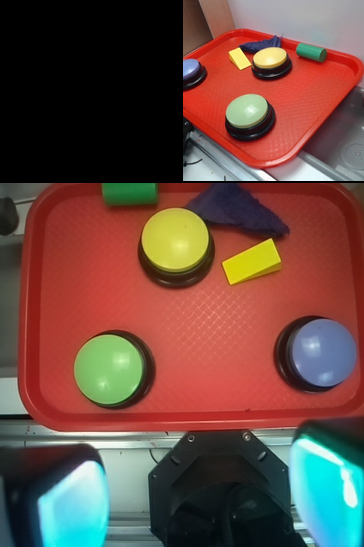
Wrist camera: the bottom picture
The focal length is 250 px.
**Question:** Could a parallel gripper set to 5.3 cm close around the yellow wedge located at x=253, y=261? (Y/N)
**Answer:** Y

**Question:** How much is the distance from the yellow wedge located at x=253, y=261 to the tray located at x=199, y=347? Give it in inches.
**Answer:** 4.5 in

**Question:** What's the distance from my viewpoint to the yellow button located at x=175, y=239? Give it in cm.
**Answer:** 25.1 cm

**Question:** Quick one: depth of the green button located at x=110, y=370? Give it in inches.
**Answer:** 9.6 in

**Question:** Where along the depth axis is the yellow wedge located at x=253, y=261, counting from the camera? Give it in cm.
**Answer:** 27.9 cm

